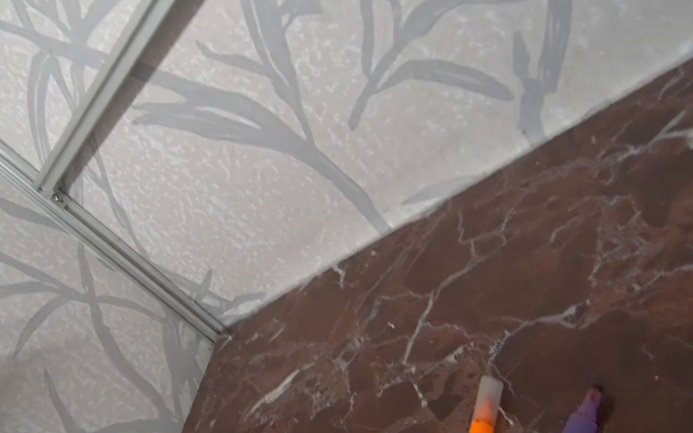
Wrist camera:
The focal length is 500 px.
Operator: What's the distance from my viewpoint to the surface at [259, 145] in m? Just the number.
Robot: 0.678
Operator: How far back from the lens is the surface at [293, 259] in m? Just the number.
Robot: 0.784
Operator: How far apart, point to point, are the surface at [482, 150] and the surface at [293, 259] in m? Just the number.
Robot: 0.303
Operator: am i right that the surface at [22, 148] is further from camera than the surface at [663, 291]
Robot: yes
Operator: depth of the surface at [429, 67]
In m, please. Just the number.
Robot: 0.597
